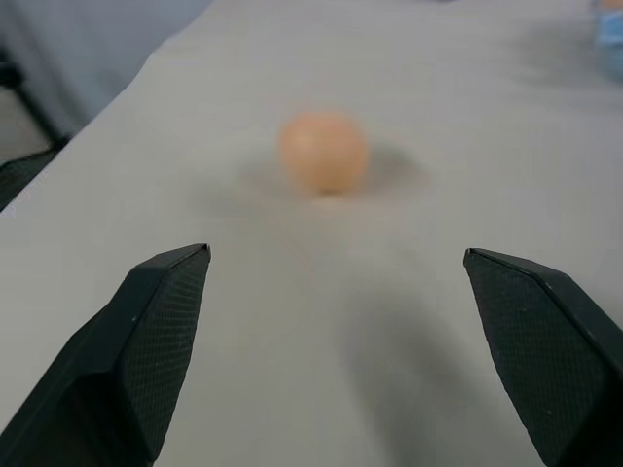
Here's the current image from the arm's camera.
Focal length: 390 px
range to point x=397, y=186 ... 19 centimeters
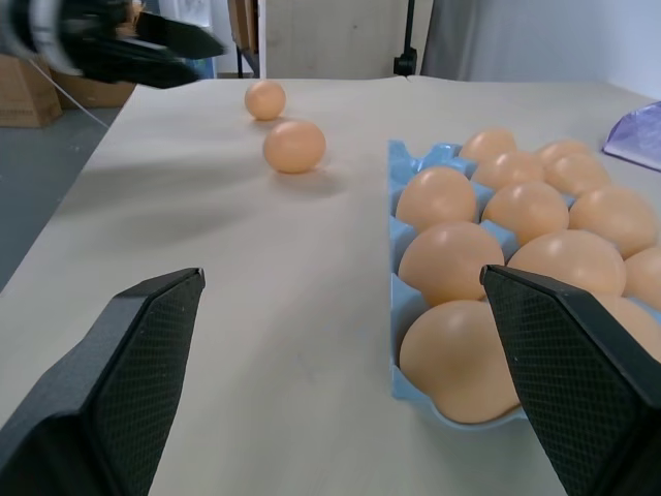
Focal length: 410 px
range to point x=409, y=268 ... 18 centimeters
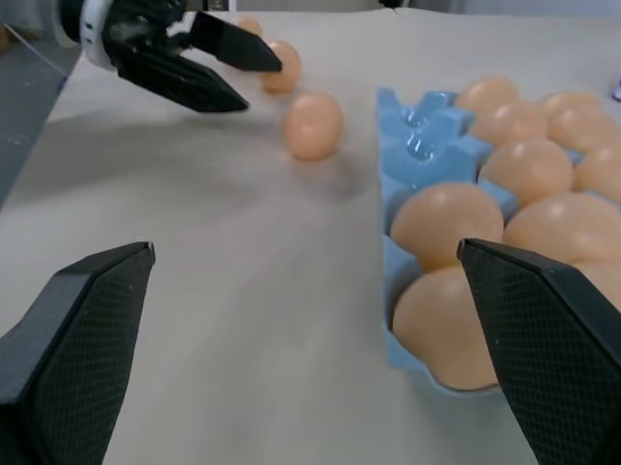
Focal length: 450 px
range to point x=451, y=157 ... 24 centimeters
